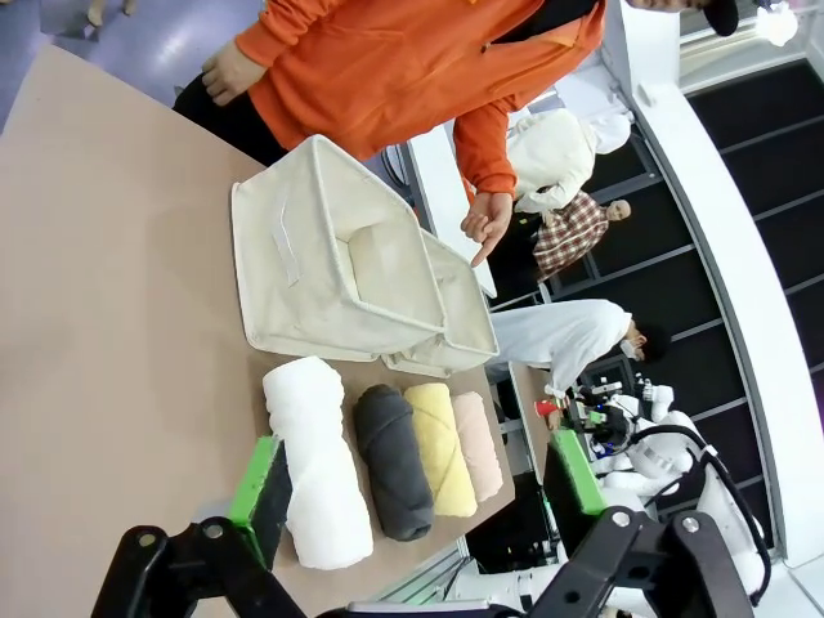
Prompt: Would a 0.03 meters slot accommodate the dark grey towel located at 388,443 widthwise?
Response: no

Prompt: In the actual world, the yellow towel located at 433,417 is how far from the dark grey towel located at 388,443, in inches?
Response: ~6 inches

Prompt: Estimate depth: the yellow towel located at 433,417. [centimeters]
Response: I'd estimate 73 centimeters.

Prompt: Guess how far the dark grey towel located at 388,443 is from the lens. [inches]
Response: About 23 inches from the camera.

